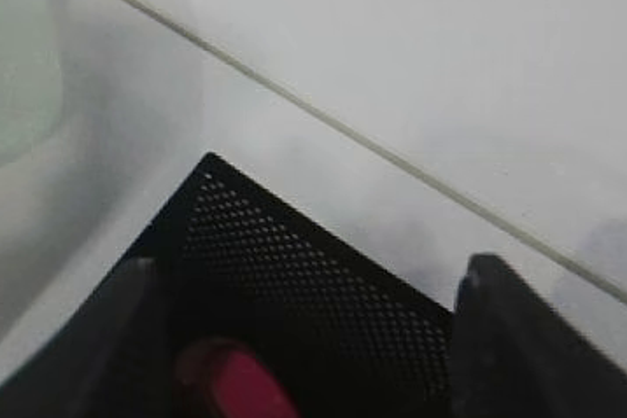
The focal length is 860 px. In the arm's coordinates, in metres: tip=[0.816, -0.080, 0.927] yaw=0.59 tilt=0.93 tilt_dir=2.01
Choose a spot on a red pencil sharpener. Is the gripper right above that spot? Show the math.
Red pencil sharpener: at (244, 410)
Going straight down, the gripper lands at: (209, 404)
Gap right in the image ≈ 0.009 m
Gap up in the image ≈ -0.001 m
Image right, in the arm's axes = (cos(yaw), sin(yaw)) = (cos(0.59), sin(0.59)) = (0.831, 0.556)
Image up, in the arm's axes = (-sin(yaw), cos(yaw)) = (-0.556, 0.831)
Move = gap right · image right + gap up · image up = 0.009 · (0.831, 0.556) + (-0.001) · (-0.556, 0.831) = (0.008, 0.004) m
Target = tip + move = (0.816, -0.080) + (0.008, 0.004) = (0.824, -0.076) m
Length of the move = √(0.008² + 0.004²) = 0.009 m
Lined up (within 0.02 m)? 0.009 < 0.02, so yes
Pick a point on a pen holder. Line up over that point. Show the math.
Pen holder: at (347, 319)
Going straight down, the gripper lands at: (209, 404)
Gap right in the image ≈ 0.024 m
Gap up in the image ≈ 0.011 m
Image right, in the arm's axes = (cos(yaw), sin(yaw)) = (cos(0.59), sin(0.59)) = (0.831, 0.556)
Image up, in the arm's axes = (-sin(yaw), cos(yaw)) = (-0.556, 0.831)
Move = gap right · image right + gap up · image up = 0.024 · (0.831, 0.556) + 0.011 · (-0.556, 0.831) = (0.014, 0.022) m
Target = tip + move = (0.816, -0.080) + (0.014, 0.022) = (0.830, -0.058) m
Length of the move = √(0.014² + 0.022²) = 0.026 m
Lined up to begin with (within 0.02 m)? 0.026 ≥ 0.02, so no
